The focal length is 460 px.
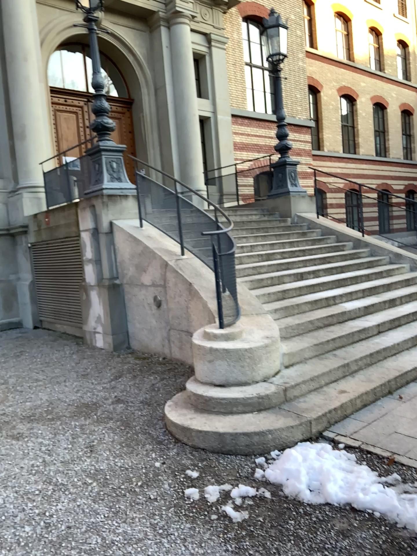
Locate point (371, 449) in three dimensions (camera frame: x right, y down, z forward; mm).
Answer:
(1153, 1250, 3260)

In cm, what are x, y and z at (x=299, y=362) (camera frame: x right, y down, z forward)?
(87, 86, 437)

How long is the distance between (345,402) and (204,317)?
1.70 meters

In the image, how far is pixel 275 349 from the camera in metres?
4.30

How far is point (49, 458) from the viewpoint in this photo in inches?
135

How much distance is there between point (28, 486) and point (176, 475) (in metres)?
0.98

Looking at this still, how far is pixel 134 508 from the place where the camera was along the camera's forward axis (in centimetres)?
279

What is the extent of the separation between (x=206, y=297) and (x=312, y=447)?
2053 millimetres

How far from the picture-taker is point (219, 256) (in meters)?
4.23

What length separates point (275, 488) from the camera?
289 cm

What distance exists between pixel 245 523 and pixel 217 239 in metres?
2.38

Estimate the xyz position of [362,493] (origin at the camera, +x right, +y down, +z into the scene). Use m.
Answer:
(0.92, 1.31, 2.74)

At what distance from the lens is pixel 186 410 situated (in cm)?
382

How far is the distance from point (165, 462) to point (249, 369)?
1106 millimetres

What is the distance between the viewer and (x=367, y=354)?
15.5 feet

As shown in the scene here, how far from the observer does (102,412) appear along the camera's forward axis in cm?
423

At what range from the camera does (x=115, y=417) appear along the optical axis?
13.5ft
